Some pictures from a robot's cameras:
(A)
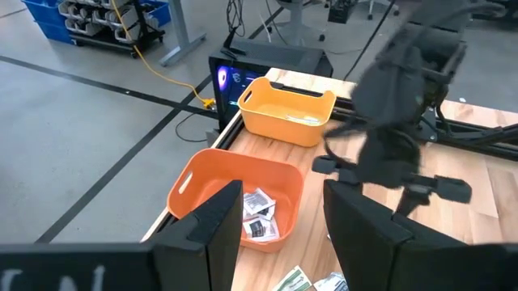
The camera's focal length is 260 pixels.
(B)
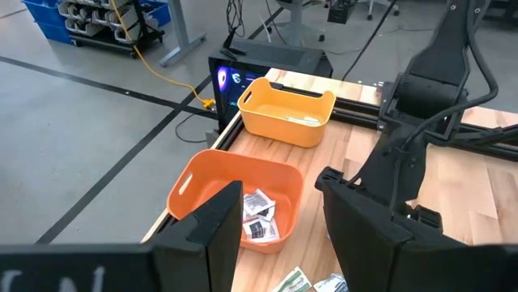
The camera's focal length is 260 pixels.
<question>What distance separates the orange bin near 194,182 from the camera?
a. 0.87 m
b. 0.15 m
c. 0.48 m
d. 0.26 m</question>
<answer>c</answer>
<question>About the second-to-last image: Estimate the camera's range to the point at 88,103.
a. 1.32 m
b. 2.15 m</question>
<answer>b</answer>
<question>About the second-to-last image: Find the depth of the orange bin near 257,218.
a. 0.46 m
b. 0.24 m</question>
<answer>a</answer>
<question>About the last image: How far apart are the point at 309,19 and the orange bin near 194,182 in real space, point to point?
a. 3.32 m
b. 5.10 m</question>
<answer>a</answer>
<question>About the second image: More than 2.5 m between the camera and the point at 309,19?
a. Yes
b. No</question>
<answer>a</answer>
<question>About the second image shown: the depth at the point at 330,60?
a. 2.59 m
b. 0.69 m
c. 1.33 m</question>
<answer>a</answer>
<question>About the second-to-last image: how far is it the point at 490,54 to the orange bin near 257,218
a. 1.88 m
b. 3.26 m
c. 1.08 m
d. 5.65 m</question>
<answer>b</answer>
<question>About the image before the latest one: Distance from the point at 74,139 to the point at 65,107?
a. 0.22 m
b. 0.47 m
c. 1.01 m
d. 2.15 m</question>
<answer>b</answer>
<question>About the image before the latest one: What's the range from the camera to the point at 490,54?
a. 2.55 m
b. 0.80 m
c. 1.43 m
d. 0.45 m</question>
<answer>a</answer>
